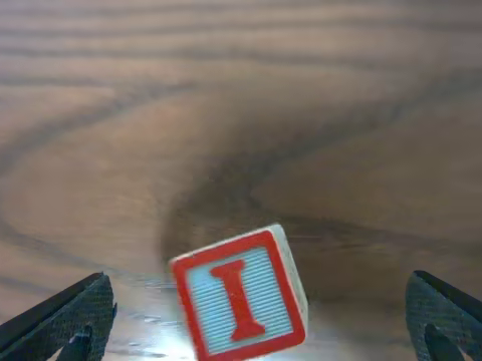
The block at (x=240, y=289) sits 1.3cm from the gripper's fingertips.
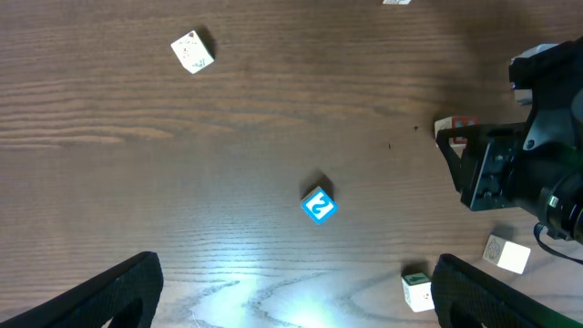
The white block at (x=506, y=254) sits 34.3cm from the gripper's fingertips.
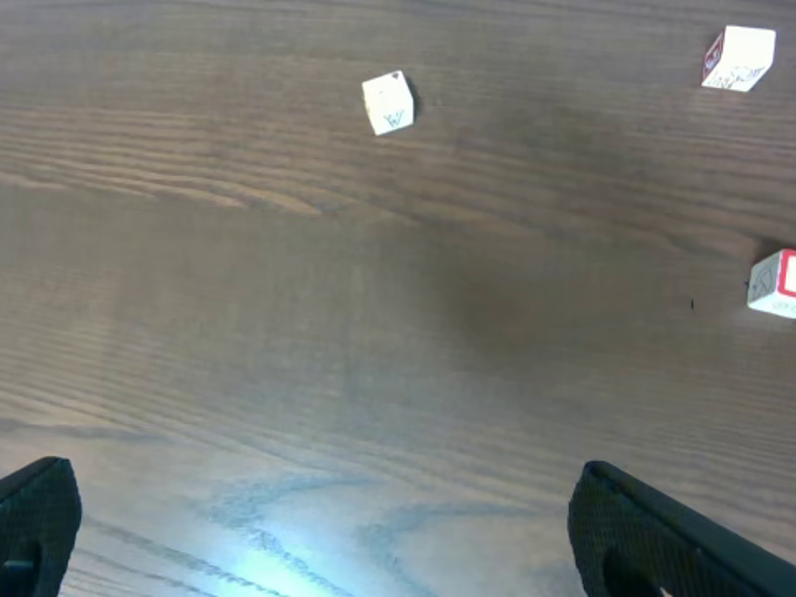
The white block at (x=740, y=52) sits 43.9cm from the gripper's fingertips.
